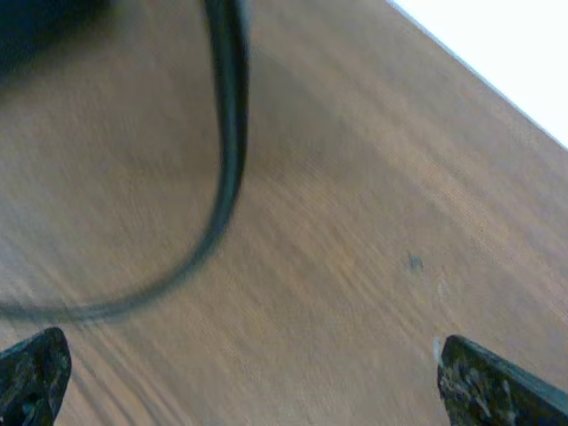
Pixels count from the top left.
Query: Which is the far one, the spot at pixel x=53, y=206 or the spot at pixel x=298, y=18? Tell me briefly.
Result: I think the spot at pixel x=298, y=18.
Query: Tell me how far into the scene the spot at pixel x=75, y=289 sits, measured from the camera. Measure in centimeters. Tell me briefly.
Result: Around 23.0 centimeters.
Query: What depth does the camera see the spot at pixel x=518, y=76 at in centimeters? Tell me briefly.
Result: 35.9 centimeters from the camera.
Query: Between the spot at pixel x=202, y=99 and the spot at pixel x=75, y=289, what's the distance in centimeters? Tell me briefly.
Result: Looks like 16.6 centimeters.
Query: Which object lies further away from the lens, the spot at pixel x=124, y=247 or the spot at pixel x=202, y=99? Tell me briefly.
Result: The spot at pixel x=202, y=99 is the farther one.
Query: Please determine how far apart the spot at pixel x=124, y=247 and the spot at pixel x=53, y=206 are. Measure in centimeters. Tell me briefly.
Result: Roughly 5.5 centimeters.
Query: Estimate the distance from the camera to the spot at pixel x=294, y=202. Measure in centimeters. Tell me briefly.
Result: 28.6 centimeters from the camera.
